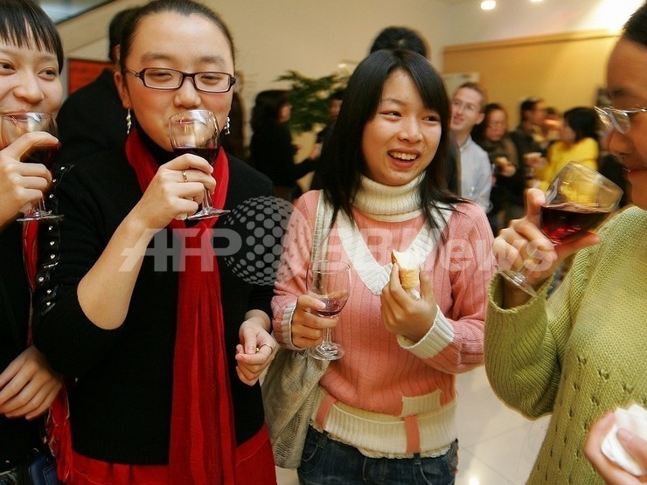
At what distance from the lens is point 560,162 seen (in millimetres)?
4830

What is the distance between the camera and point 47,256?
3.70ft

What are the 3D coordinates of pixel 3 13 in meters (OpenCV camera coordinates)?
(-0.64, -0.46, 1.13)

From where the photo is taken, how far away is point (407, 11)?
8.33 meters

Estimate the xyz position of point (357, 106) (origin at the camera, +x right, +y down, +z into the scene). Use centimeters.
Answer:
(9, -34, 139)

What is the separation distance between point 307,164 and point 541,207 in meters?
3.67

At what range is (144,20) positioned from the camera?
1.15 metres

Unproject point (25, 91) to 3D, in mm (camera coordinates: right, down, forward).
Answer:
(-603, -307, 1130)

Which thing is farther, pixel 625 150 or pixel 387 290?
pixel 387 290

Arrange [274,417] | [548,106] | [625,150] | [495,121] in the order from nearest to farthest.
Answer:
[625,150], [274,417], [495,121], [548,106]

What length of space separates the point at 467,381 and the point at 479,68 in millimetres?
5938

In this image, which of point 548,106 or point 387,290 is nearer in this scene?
point 387,290

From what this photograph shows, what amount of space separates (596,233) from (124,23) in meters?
1.12

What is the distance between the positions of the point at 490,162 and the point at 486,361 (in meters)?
3.29

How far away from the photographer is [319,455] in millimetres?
1410

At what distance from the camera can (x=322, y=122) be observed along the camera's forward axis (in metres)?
5.94

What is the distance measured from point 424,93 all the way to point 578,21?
696 cm

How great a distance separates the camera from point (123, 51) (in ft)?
3.92

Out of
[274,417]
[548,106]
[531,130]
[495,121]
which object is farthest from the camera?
[548,106]

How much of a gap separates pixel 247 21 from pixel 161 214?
652 cm

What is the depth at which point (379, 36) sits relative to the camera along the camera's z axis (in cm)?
240

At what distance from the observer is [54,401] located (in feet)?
3.87

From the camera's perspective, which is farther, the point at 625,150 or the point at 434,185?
the point at 434,185
